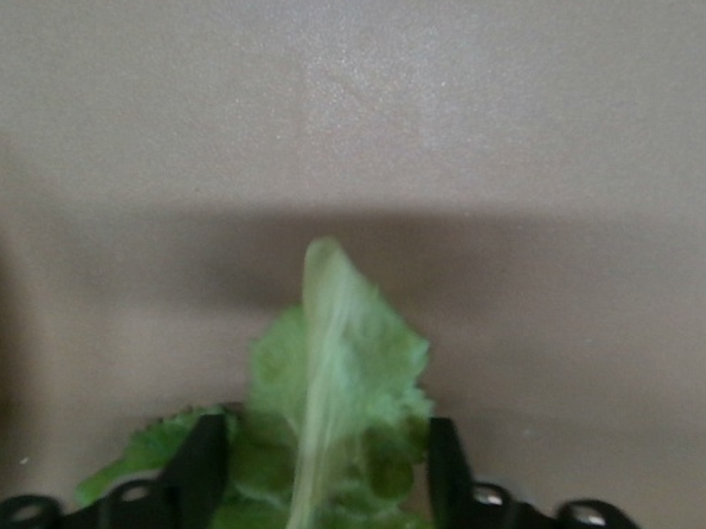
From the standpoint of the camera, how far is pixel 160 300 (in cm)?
16.3

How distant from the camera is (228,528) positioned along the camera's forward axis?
153mm

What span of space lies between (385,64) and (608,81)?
0.06m

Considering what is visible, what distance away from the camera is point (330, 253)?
135mm

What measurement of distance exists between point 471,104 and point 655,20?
0.05m

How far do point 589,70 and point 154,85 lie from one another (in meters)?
0.12

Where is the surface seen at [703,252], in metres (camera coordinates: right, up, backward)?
(0.102, 0.004, -0.152)

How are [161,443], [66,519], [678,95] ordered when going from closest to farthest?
1. [66,519]
2. [678,95]
3. [161,443]

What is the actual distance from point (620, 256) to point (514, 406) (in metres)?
0.05

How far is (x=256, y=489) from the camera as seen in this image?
0.493 feet

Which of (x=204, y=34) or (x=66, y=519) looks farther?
(x=204, y=34)

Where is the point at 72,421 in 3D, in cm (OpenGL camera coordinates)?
(-8.8, -4.9, -17.1)

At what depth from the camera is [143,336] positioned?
16.5 centimetres

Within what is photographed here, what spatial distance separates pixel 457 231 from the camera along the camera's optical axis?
0.15 m

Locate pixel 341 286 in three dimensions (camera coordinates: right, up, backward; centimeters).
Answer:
(-0.3, -0.5, -13.0)

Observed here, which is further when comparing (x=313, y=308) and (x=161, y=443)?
(x=161, y=443)

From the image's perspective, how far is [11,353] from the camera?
0.17m

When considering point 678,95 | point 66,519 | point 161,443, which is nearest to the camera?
point 66,519

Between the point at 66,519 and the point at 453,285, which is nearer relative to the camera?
the point at 66,519

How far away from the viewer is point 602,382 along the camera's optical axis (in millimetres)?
160

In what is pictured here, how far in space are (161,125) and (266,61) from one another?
35 mm

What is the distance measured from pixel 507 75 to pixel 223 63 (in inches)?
3.13

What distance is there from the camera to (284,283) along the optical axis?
0.525 ft
